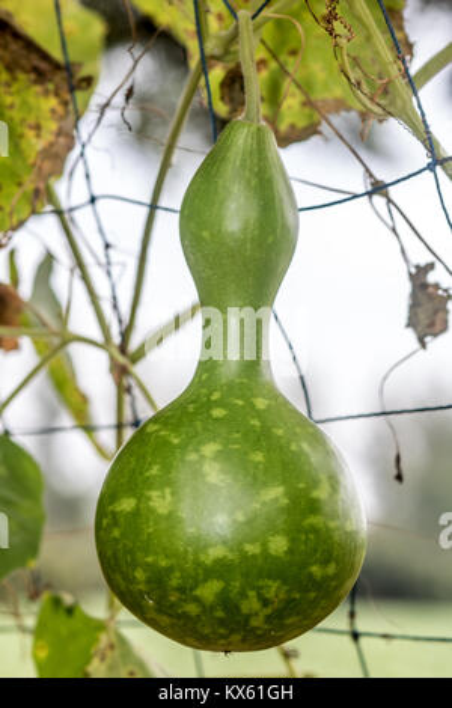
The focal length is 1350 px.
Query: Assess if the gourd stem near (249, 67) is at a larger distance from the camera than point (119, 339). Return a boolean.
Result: False
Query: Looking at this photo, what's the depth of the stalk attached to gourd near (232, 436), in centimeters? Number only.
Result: 62.1
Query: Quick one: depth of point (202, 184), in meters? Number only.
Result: 0.661
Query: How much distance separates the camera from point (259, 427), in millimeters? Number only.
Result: 628
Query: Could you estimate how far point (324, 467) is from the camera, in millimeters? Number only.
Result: 629
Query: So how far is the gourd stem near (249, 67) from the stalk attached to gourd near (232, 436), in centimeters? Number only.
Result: 17.5
